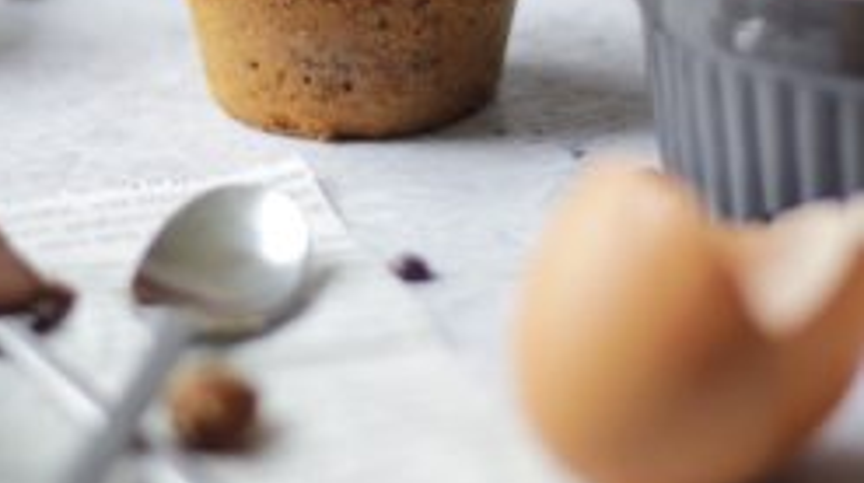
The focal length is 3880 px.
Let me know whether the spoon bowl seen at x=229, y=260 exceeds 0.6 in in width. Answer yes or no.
Yes
